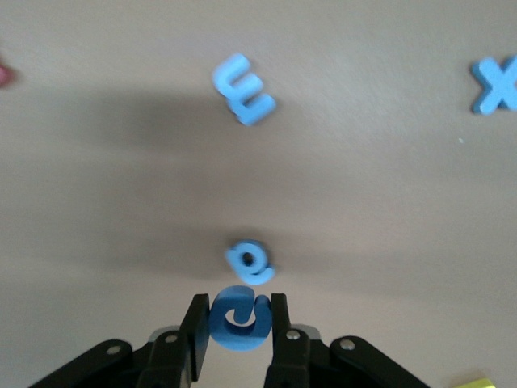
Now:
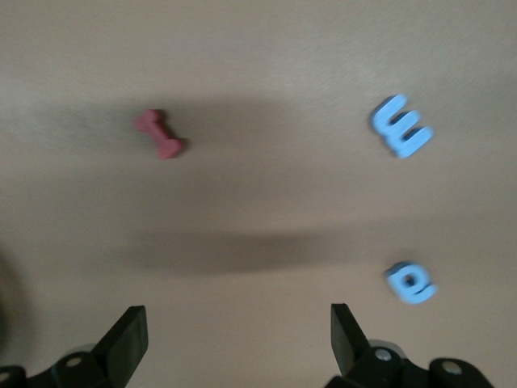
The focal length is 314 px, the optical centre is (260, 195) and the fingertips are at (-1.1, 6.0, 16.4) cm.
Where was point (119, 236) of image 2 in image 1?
out of view
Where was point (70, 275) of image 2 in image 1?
out of view
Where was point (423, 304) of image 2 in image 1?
[259, 287]
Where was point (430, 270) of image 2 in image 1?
[271, 254]
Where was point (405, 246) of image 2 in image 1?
[251, 225]
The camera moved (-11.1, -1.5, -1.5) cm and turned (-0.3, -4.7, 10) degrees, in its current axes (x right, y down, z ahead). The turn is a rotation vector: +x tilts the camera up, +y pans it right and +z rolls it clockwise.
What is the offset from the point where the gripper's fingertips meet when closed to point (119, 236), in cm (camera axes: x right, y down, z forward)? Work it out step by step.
In image 1: out of view, so can't triangulate
Depth by eye ≈ 23.3 cm
Right of the camera = (x − centre x) × depth ÷ focal length = (119 − 260) × 23.3 ÷ 314 = -10.5 cm
Down from the camera = (y − centre y) × depth ÷ focal length = (236 − 195) × 23.3 ÷ 314 = 3.0 cm
Offset = (right, down, depth) − fingertips = (-10.5, 3.0, 23.3) − (-1.1, 6.0, 16.4) = (-9.4, -3.0, 6.9) cm
If I closed now, would that point be between the fingertips? no
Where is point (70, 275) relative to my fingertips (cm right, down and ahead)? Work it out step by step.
In image 1: out of view, so can't triangulate
Depth by eye ≈ 24.4 cm
Right of the camera ≈ -14.9 cm
Down from the camera ≈ 6.3 cm
Offset = (right, down, depth) − fingertips = (-14.9, 6.3, 24.4) − (-1.1, 6.0, 16.4) = (-13.8, 0.3, 8.0) cm
If I closed now, would that point be between the fingertips? no
